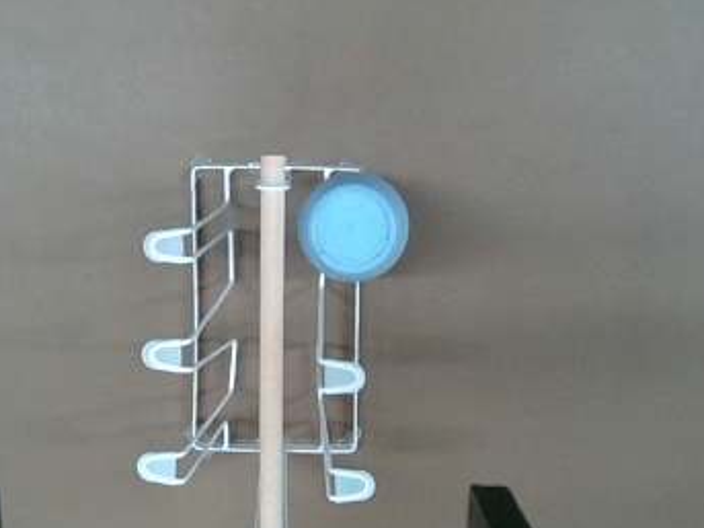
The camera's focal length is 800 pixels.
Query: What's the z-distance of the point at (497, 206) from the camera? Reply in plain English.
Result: Along the camera's viewing axis, the point at (497, 206) is 62.9 cm out.
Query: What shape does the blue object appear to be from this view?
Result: Round, like a circle
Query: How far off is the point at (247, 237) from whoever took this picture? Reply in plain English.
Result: The range from the camera to the point at (247, 237) is 62.0 cm.
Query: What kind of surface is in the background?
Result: A plain brownish-grey surface
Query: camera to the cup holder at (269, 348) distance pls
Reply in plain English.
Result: Along the camera's viewing axis, the cup holder at (269, 348) is 46.2 cm out.
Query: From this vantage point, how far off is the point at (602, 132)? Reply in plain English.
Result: The distance from the camera to the point at (602, 132) comes out to 62.5 cm.
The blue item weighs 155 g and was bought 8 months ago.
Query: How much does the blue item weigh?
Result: The blue item weighs 155 g.
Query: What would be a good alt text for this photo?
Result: A white wire rack with a wooden pole and a round blue item on one of its arms, seen against a plain background.
